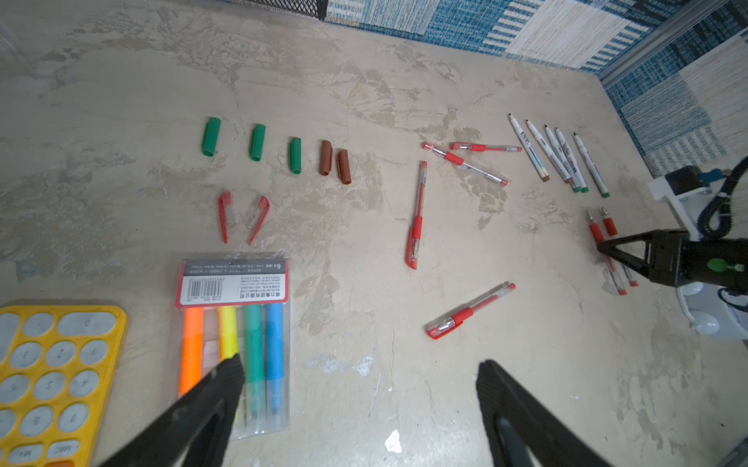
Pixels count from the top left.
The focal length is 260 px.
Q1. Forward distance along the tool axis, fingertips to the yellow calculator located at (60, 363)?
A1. About 2.5 in

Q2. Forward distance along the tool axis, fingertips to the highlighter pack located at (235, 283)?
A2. About 5.0 in

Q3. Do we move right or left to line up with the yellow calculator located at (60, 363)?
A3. Left

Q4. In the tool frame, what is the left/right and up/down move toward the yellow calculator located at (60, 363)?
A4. Left: 8.6 in; down: 3.1 in

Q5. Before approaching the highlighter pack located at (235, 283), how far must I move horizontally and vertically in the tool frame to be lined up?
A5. Left: 4.5 in; down: 2.4 in

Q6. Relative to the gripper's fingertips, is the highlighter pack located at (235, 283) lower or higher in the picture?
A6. Higher

